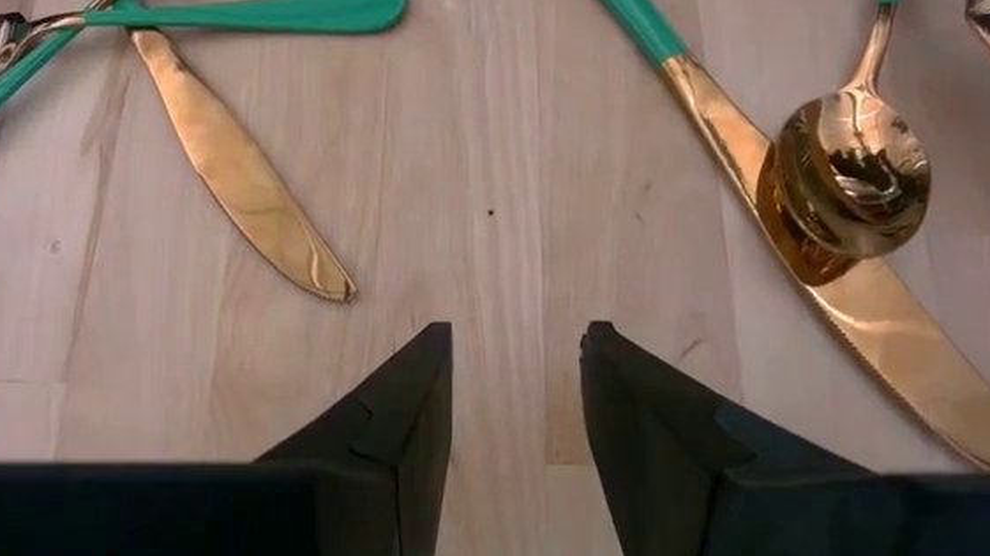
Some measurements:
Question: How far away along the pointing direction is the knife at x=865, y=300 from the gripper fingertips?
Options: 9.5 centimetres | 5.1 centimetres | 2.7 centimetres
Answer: 2.7 centimetres

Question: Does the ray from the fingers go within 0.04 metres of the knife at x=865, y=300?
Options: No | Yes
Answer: No

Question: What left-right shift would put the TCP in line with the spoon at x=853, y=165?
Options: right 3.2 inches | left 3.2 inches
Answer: right 3.2 inches

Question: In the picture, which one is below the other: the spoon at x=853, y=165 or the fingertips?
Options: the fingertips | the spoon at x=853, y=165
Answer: the fingertips

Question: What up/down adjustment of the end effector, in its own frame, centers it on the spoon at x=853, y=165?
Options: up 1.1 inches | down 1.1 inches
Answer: up 1.1 inches

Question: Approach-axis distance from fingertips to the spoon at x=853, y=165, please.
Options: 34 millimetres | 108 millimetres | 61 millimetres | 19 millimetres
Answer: 34 millimetres

